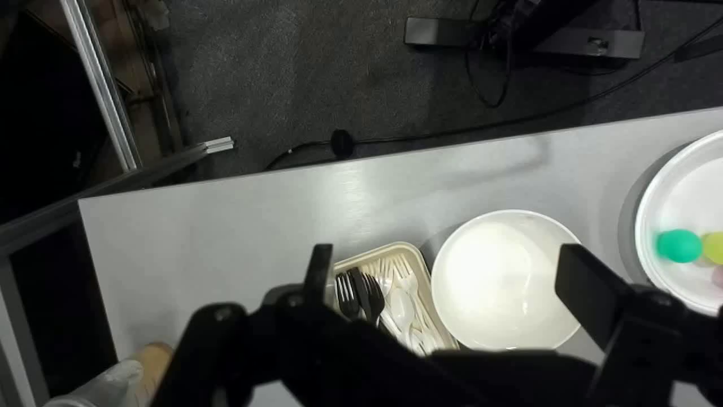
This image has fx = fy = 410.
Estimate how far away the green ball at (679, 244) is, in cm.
48.5
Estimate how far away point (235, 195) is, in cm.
59.2
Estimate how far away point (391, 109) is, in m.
1.309
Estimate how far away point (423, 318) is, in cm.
56.3
